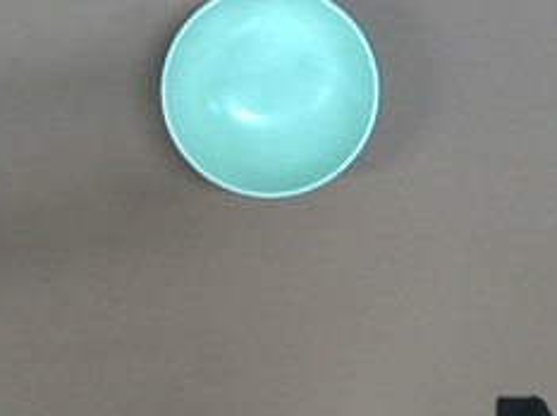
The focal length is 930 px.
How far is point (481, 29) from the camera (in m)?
0.625
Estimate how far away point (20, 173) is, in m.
0.640
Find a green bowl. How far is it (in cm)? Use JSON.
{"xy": [271, 82], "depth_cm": 61.7}
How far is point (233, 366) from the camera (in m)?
0.664
